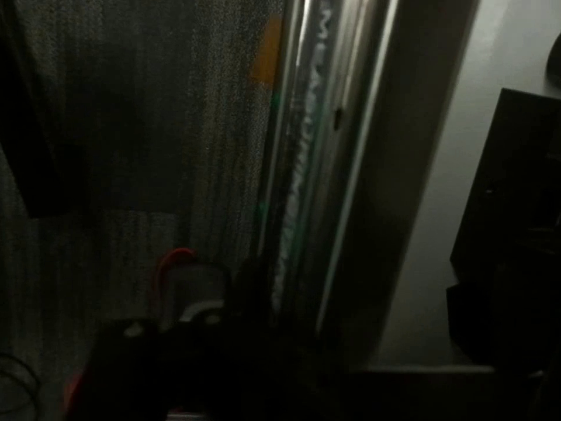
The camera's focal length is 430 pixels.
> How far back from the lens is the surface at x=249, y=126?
About 39.1 inches from the camera.
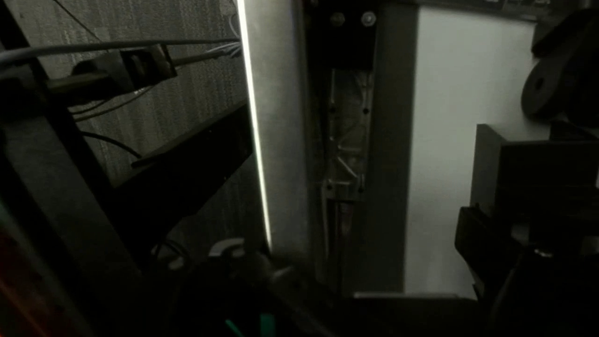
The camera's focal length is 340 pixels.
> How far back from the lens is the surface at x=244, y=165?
About 44.0 inches from the camera.
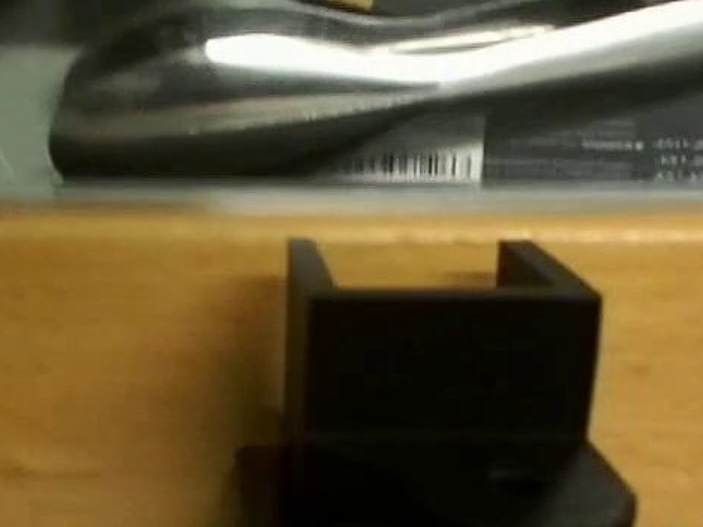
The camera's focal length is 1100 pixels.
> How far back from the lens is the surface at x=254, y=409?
About 6.8 inches from the camera.
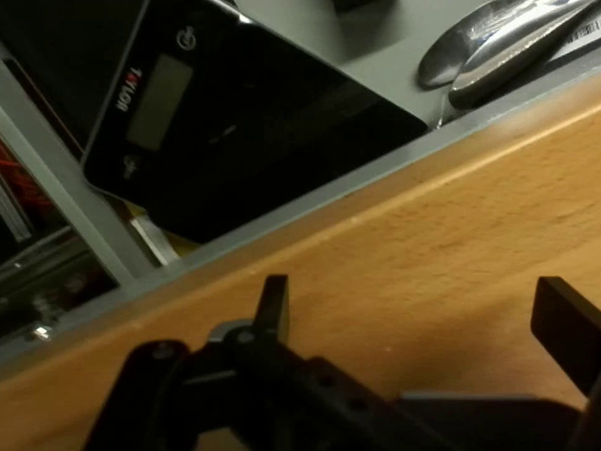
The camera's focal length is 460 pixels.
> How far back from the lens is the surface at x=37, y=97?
About 12.3 inches from the camera.
